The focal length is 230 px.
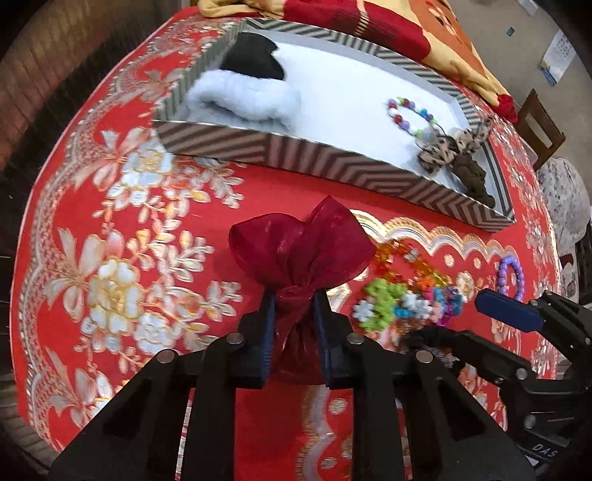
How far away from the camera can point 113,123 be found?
0.149 metres

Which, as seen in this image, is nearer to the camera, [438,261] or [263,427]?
[263,427]

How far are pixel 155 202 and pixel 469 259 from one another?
0.263 metres

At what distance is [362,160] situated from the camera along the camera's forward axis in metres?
0.129

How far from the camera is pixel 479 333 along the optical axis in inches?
5.78

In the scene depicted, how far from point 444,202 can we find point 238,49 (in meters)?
0.207

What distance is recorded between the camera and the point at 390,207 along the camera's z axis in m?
0.163

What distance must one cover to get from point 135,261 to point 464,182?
0.282 meters

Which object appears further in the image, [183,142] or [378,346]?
[183,142]

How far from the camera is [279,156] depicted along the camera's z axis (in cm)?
13.8

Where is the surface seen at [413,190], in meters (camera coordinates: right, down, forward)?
(0.088, -0.038, 0.146)

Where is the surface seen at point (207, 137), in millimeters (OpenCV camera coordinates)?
(-54, -66, 125)

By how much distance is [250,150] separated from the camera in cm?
13.5

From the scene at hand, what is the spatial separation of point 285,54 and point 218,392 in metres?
0.308

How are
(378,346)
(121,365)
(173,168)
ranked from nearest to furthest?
1. (378,346)
2. (121,365)
3. (173,168)

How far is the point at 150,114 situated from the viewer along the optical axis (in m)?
0.157

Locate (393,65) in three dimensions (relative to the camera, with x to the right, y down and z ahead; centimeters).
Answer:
(13.9, -24.4, 22.0)

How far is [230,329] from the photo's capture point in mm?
123

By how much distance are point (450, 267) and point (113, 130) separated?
33.1 centimetres

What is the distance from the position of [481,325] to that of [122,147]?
0.361 meters

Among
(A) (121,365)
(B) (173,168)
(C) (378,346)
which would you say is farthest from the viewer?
(B) (173,168)

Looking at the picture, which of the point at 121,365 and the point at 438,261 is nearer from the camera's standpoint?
the point at 121,365

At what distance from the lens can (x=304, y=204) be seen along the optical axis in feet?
0.498
